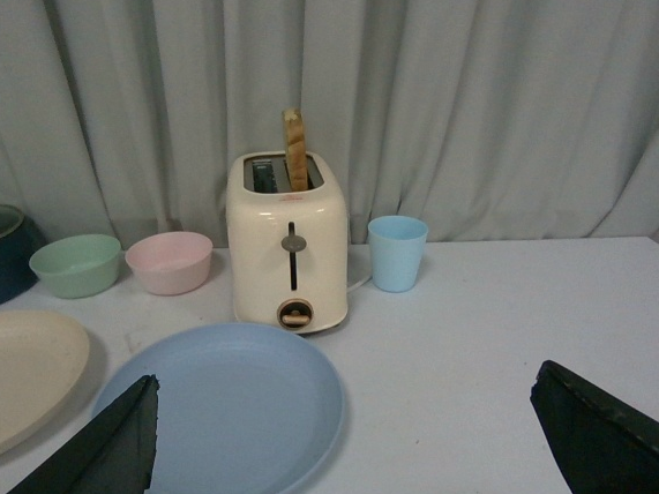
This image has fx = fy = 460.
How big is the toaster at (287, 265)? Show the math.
Physical size ≈ 18.1 cm
Edges: (287, 174), (287, 329)
Size in the image = 329 − 174 = 155 px
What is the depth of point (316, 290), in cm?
49.8
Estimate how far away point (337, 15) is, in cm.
52.9
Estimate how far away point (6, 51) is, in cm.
54.3
